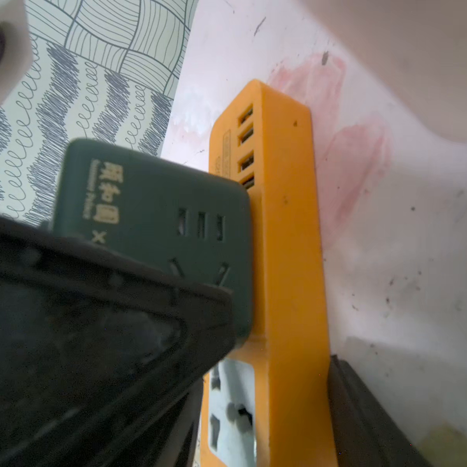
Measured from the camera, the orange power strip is 107 millimetres away.
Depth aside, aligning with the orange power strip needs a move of 1 millimetre left and 72 millimetres up.
